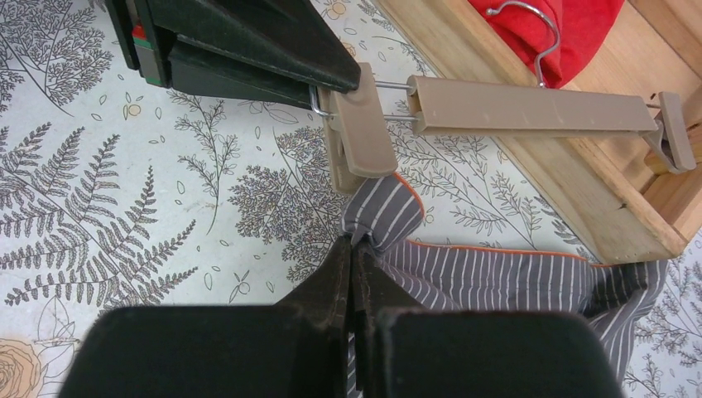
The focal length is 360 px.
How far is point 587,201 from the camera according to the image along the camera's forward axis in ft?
0.797

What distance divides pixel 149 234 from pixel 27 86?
11.8 cm

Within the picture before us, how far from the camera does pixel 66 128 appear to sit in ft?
0.703

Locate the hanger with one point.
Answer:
(533, 108)

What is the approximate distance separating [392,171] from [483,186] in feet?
0.483

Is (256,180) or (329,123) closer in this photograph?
(329,123)

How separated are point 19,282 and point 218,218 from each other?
0.106 metres

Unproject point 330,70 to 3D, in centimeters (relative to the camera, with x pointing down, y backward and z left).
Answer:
(-5.4, -14.5, 1.0)

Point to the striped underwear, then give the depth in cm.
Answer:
(497, 278), 24.5 cm

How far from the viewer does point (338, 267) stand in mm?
106

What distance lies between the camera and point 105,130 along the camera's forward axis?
21.9 centimetres

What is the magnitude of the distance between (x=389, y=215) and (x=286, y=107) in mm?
131

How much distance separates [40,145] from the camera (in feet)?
0.685

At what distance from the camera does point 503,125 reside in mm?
182

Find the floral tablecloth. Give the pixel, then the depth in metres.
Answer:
[165, 207], 0.216 metres

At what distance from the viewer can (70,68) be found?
223 mm

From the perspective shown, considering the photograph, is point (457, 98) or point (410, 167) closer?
point (457, 98)

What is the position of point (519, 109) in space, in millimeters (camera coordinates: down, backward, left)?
(-50, -190, -88)

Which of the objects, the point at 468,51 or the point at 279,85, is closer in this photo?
the point at 279,85

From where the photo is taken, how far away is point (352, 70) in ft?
0.494
